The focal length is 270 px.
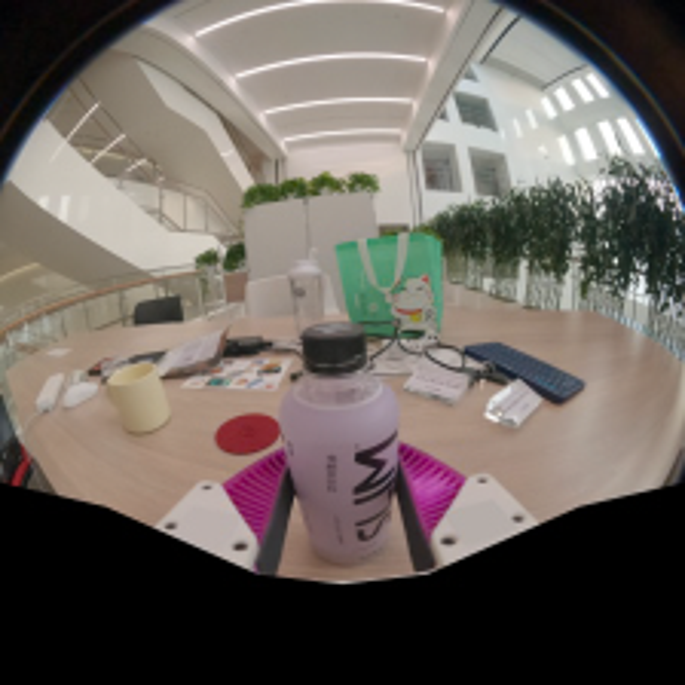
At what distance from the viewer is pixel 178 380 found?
489 millimetres

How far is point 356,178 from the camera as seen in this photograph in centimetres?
271.2

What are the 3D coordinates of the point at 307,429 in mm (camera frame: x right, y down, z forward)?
(-14, 33, 96)

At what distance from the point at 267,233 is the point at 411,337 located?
2.754m

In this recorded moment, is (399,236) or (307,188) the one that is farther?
(307,188)

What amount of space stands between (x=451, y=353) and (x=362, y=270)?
0.302 meters

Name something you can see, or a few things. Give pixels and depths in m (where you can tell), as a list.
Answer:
- clear glass (307,298)
- green bag (374,276): 0.658 m
- red coaster (249,435): 0.314 m
- dark blue keyboard (530,371): 0.412 m
- dark cap (331,347): 0.096 m
- counter (582,429)

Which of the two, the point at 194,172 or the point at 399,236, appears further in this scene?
the point at 194,172

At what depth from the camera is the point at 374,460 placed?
0.100 m

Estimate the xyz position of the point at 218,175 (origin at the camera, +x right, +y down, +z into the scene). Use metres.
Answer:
(-2.882, -3.791, 4.742)

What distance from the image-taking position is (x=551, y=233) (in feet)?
6.433

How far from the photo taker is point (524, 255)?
102.12 inches

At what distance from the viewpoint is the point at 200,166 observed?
413.6cm

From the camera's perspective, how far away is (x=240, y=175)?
17.340ft

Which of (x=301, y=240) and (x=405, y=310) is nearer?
(x=405, y=310)

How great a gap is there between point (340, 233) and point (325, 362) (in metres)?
2.975

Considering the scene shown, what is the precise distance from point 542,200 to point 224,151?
622.2 centimetres

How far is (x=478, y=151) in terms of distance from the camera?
4571 millimetres
